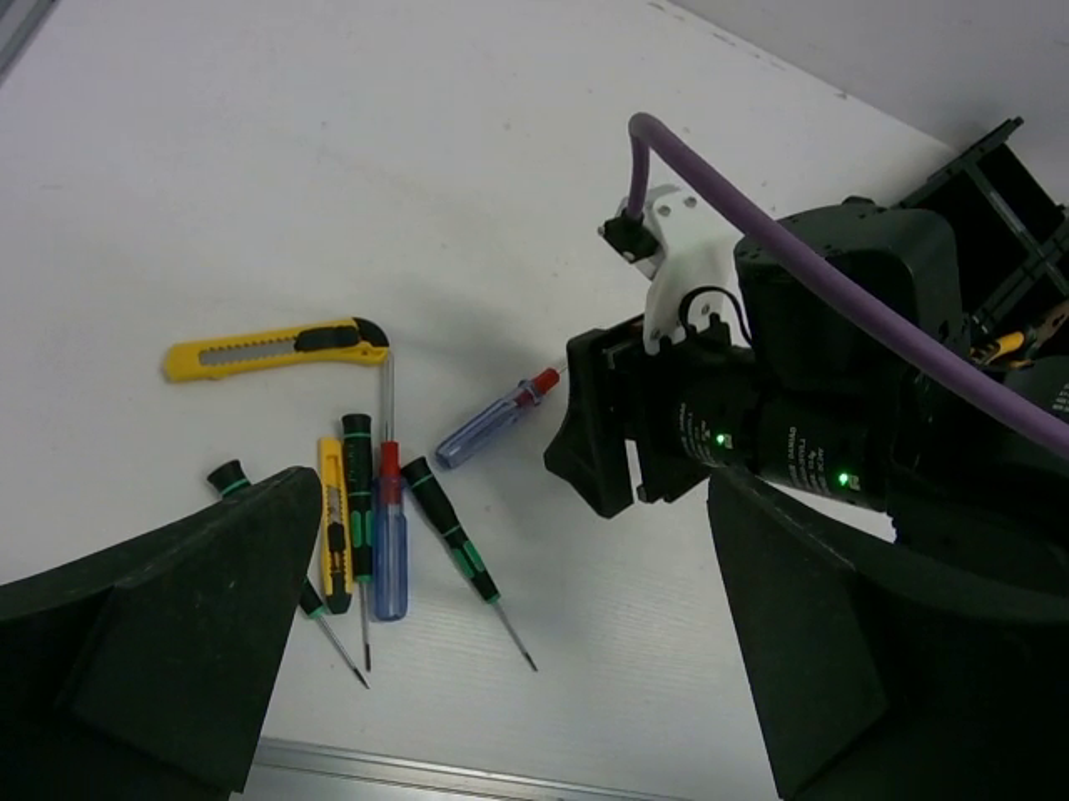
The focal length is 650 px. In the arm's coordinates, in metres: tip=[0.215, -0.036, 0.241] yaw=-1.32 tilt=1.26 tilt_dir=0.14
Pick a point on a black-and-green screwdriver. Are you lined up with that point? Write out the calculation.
Black-and-green screwdriver: pixel (440, 513)
Going straight down, the gripper lands at: (388, 581)
Offset right in the image ≈ 0.028 m
Offset up in the image ≈ 0.040 m
Image right, in the arm's axes = (cos(yaw), sin(yaw)) = (cos(-1.32), sin(-1.32)) = (0.248, -0.969)
Image up, in the arm's axes = (-sin(yaw), cos(yaw)) = (0.969, 0.248)
Move = offset right * image right + offset up * image up = 0.028 * (0.248, -0.969) + 0.040 * (0.969, 0.248) = (0.046, -0.017) m
New position = tip + move = (0.215, -0.036) + (0.046, -0.017) = (0.261, -0.053) m
Distance to move = sqrt(0.046^2 + (-0.017)^2) = 0.049 m
Lined up (within 0.02 m)? 0.049 >= 0.02, so no
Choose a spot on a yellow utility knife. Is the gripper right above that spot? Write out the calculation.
Yellow utility knife: pixel (354, 341)
Going straight down, the gripper lands at: (388, 581)
Offset right in the image ≈ -0.032 m
Offset up in the image ≈ 0.142 m
Image right, in the arm's axes = (cos(yaw), sin(yaw)) = (cos(-1.32), sin(-1.32)) = (0.248, -0.969)
Image up, in the arm's axes = (-sin(yaw), cos(yaw)) = (0.969, 0.248)
Move = offset right * image right + offset up * image up = -0.032 * (0.248, -0.969) + 0.142 * (0.969, 0.248) = (0.130, 0.066) m
New position = tip + move = (0.215, -0.036) + (0.130, 0.066) = (0.345, 0.030) m
Distance to move = sqrt(0.130^2 + 0.066^2) = 0.146 m
Lined up (within 0.02 m)? 0.146 >= 0.02, so no
